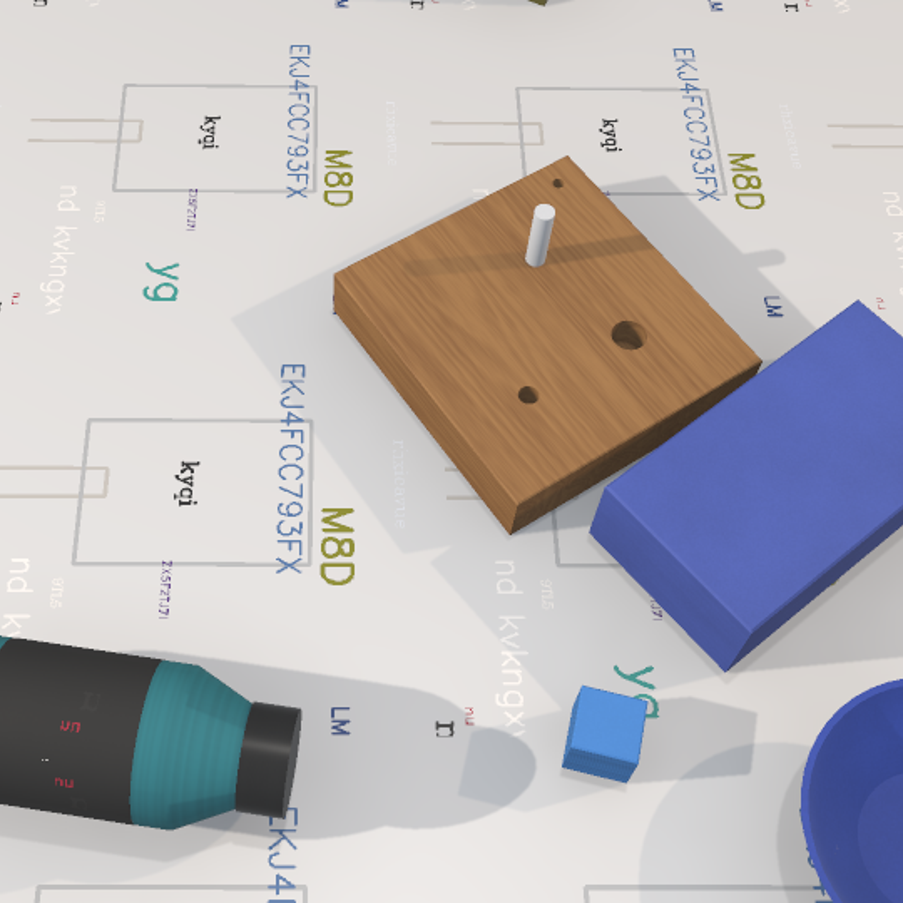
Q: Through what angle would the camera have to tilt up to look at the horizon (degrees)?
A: 59°
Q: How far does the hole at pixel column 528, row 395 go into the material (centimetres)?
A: 0.9 centimeters
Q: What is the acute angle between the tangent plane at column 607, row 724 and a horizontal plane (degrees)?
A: 0°
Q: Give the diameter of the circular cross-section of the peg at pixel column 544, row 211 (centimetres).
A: 0.7 centimeters
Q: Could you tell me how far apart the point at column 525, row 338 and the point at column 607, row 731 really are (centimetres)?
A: 13.4 centimeters
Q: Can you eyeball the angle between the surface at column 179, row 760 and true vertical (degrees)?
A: 54°
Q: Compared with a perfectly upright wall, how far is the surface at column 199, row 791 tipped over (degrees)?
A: 32°
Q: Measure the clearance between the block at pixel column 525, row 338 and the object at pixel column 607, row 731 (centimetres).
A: 5.9 centimeters
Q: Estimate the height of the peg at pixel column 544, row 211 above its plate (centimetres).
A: 2.4 centimeters
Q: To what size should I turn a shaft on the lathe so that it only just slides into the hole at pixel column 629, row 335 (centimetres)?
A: 1.2 centimeters
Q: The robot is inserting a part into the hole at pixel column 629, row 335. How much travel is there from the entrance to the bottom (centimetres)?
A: 1.2 centimeters
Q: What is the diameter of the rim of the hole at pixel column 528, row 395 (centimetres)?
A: 0.7 centimeters
